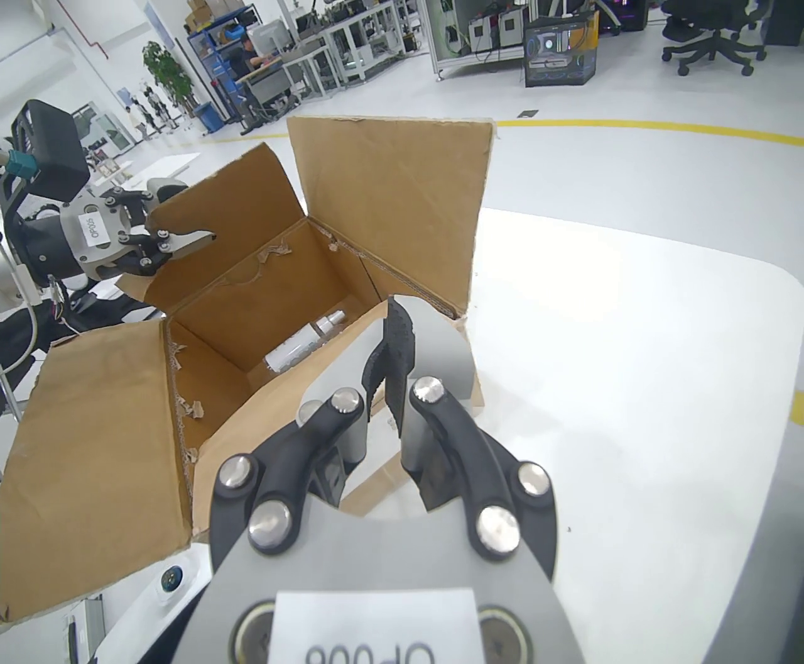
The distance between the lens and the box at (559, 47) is 193.5 centimeters.
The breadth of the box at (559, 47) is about 49.5 centimeters.
